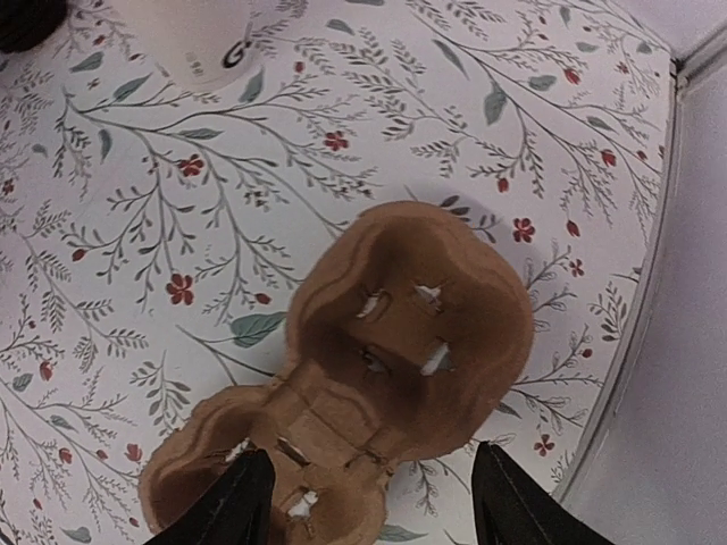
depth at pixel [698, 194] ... 23.5 cm.
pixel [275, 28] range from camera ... 23.6 cm.
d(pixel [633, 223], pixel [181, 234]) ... 30.5 cm.
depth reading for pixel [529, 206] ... 22.9 cm.
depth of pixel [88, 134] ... 21.2 cm.
